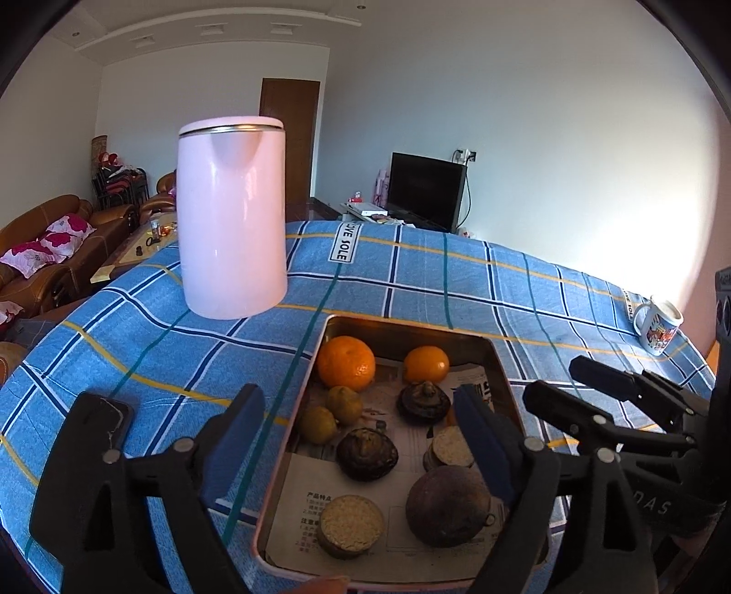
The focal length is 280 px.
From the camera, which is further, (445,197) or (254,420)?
(445,197)

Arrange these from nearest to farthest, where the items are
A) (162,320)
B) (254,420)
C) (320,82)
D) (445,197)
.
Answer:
(254,420) → (162,320) → (445,197) → (320,82)

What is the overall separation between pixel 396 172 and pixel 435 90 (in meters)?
0.762

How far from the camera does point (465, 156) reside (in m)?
1.487

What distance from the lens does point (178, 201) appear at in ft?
0.755

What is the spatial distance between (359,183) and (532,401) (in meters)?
3.109

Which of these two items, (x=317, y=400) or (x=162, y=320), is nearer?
(x=317, y=400)

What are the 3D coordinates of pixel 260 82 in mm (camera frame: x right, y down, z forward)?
(-1399, -3296, 2811)

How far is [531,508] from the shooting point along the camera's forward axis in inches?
1.76

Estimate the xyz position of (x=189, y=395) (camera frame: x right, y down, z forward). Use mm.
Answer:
(-137, 67, 191)

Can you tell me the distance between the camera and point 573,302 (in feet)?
1.278

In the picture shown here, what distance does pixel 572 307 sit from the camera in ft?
1.262

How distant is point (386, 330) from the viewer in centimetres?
24.3

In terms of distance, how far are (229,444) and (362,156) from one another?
10.308 feet

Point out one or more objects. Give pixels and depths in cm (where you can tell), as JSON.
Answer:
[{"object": "worktop", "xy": [457, 283], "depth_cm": 39.1}, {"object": "large dull brown fruit", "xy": [448, 505], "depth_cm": 10.8}, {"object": "metal tray", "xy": [414, 330], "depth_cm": 23.8}, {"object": "pink kettle", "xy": [231, 220], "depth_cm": 24.3}, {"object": "mug", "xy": [658, 330]}]

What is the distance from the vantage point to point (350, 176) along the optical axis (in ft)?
9.888

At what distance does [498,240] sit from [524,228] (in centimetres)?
20.2

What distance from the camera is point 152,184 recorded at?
2.840 metres
